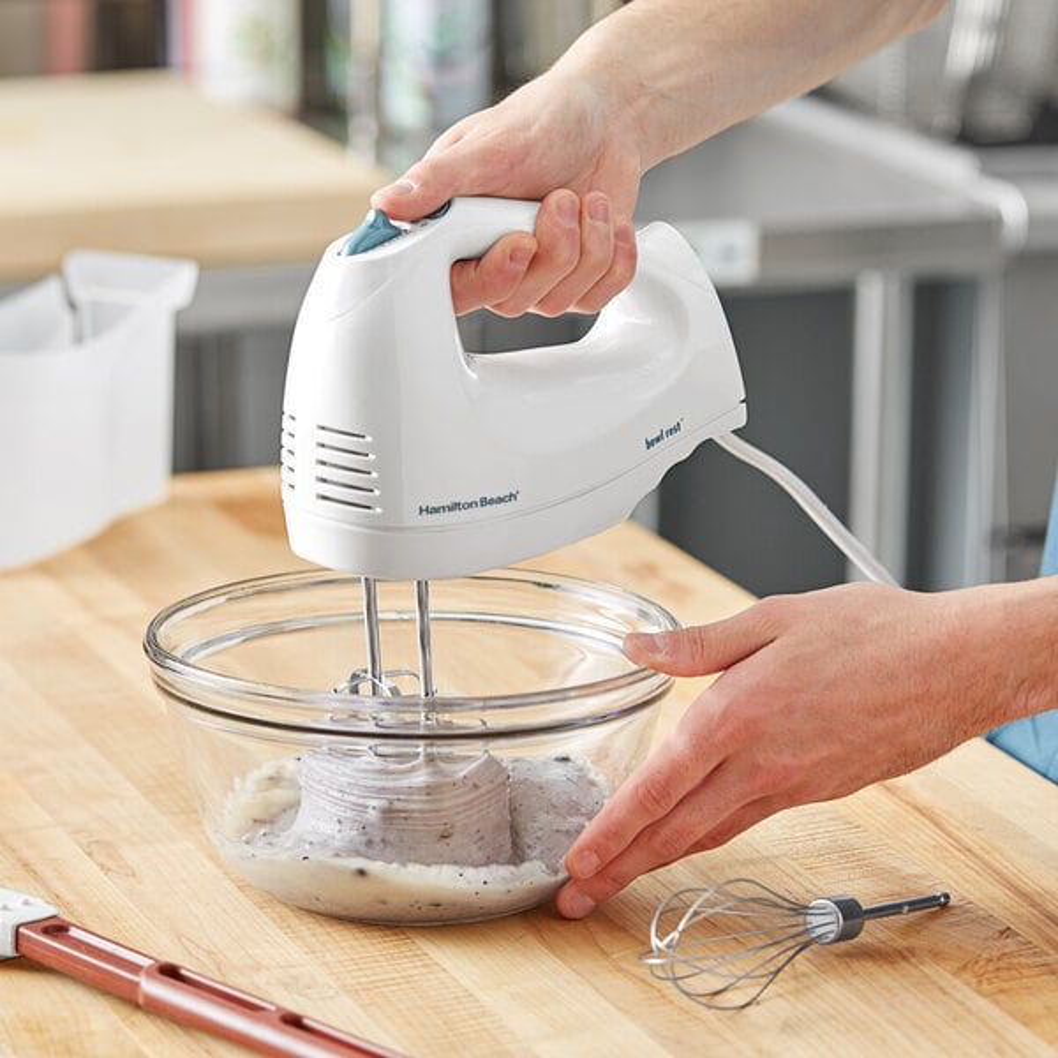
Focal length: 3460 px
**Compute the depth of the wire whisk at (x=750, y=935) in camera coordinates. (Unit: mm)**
It's about 1457mm away.

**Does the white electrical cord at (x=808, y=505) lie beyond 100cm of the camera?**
yes

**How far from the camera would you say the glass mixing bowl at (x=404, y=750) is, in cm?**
It's 144.8cm away.

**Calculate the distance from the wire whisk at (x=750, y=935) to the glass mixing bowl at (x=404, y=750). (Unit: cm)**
Around 16.5cm.

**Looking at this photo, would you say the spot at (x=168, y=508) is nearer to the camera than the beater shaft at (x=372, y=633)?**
no

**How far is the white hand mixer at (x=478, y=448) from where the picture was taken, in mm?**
About 1453mm.

